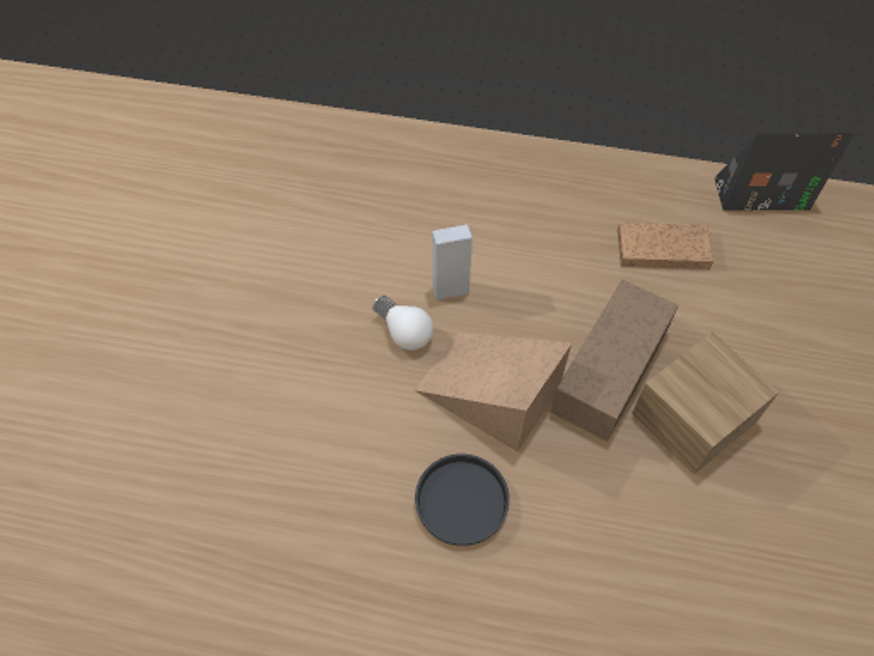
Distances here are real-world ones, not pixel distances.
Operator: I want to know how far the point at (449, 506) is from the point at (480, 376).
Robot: 4.0 in
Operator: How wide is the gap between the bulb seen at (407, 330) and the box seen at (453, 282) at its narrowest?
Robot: 1.1 in
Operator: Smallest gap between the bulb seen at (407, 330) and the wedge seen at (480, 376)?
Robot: 0.6 in
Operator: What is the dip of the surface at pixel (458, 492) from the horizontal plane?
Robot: 0 deg
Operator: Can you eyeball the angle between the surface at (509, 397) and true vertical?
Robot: 54 deg
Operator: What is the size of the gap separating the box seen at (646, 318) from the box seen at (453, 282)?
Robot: 4.5 in
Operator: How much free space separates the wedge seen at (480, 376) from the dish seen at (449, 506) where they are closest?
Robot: 0.9 in
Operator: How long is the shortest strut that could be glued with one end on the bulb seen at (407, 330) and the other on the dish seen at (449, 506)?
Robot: 3.8 in
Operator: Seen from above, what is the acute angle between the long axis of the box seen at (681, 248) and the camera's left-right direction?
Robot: 2 deg
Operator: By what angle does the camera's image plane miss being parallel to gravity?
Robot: 57 deg
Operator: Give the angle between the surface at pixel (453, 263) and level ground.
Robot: 90 deg
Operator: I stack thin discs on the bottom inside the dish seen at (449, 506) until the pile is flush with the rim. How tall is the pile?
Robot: 0.3 in
